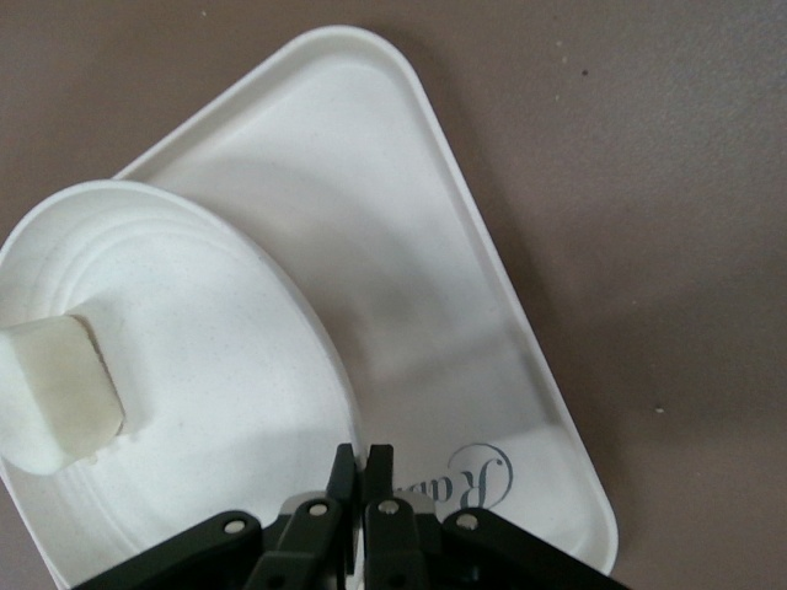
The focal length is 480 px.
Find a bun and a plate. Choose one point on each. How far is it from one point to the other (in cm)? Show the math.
Bun: at (55, 393), depth ≈ 19.8 cm
Plate: at (210, 357), depth ≈ 20.4 cm
Gap in the image plane ≈ 6.5 cm
Depth gap = 20.4 − 19.8 = 0.6 cm
Distance = √(gap in the image plane² + depth gap²) = √(6.5² + 0.6²) = 6.5 cm
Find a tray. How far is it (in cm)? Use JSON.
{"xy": [406, 246], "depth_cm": 17.7}
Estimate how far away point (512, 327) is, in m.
0.169
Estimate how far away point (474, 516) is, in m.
0.109
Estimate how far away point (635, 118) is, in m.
0.145
